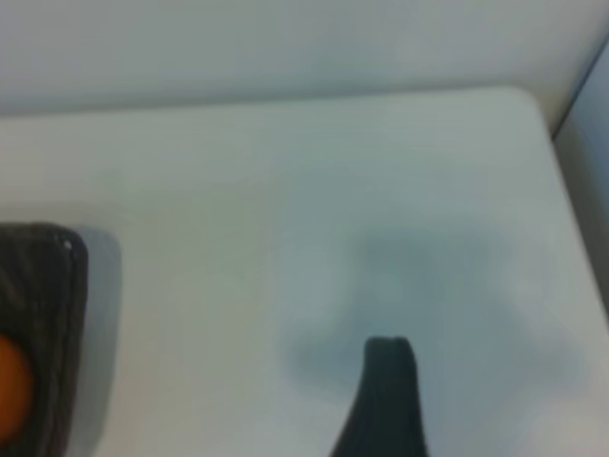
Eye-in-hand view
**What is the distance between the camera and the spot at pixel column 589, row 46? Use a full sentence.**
The spot at pixel column 589, row 46 lies at roughly 57.9 centimeters from the camera.

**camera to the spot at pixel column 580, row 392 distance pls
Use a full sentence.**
The spot at pixel column 580, row 392 has a depth from the camera of 45.2 centimeters.

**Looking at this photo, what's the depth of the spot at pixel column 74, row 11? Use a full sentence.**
The depth of the spot at pixel column 74, row 11 is 51.4 centimeters.

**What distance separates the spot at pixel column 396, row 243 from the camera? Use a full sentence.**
Measured from the camera, the spot at pixel column 396, row 243 is 54.2 centimeters away.

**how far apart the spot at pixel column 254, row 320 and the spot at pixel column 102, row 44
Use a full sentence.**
A straight line from the spot at pixel column 254, row 320 to the spot at pixel column 102, row 44 would be 28.1 centimeters long.

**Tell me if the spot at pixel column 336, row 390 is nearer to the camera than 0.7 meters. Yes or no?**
Yes.

